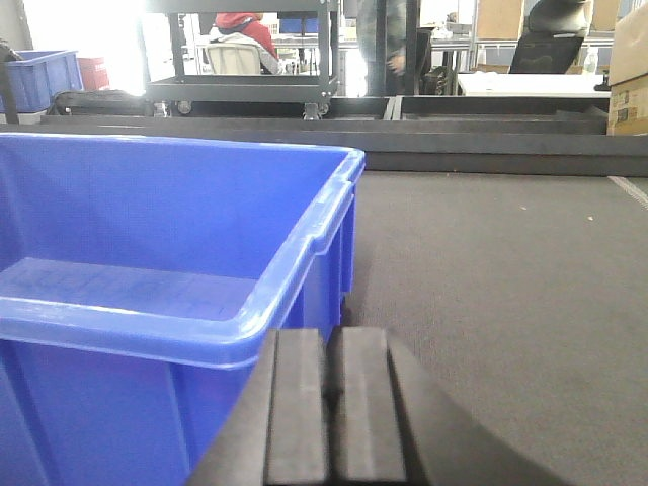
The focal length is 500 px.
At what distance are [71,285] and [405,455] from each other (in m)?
0.617

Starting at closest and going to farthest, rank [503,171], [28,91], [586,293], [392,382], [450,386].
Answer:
[392,382] → [450,386] → [586,293] → [503,171] → [28,91]

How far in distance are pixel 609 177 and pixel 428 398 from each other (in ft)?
3.469

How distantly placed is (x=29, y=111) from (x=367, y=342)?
1722mm

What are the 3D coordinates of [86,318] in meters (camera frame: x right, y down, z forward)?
(-0.116, 0.045, 0.246)

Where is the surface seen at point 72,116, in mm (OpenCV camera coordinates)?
(-718, -314, 1436)

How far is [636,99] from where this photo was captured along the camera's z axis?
1064 mm

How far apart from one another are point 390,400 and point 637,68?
121.4 cm

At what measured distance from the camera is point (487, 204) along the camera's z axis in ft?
2.856

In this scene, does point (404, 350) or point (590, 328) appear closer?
point (404, 350)

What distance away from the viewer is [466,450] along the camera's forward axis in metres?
0.073

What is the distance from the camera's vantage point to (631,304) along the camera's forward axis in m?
0.569

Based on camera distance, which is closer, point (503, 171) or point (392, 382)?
point (392, 382)

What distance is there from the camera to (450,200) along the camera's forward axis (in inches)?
35.06

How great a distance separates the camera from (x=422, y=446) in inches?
2.92

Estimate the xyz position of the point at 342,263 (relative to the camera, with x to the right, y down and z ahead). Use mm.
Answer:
(20, 41, 545)

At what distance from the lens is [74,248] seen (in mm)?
647

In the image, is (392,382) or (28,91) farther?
(28,91)

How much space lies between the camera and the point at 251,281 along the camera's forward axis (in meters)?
0.598

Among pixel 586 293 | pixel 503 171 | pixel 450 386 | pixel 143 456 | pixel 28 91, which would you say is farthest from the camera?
pixel 28 91

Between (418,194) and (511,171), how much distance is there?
0.250 meters

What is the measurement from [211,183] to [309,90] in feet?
4.151

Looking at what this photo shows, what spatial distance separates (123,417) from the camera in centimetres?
27.7
